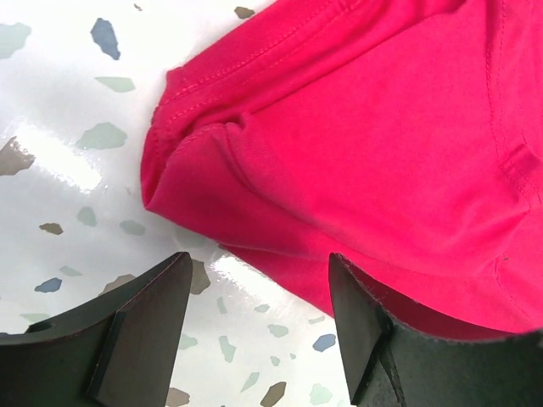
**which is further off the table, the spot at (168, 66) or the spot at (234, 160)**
The spot at (234, 160)

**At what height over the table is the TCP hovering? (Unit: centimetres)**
2.9 cm

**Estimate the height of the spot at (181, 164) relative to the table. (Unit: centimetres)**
2.0 cm

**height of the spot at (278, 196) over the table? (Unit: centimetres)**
2.4 cm

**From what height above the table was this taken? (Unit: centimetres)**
16.3 cm

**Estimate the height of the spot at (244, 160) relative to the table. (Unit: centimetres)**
2.8 cm

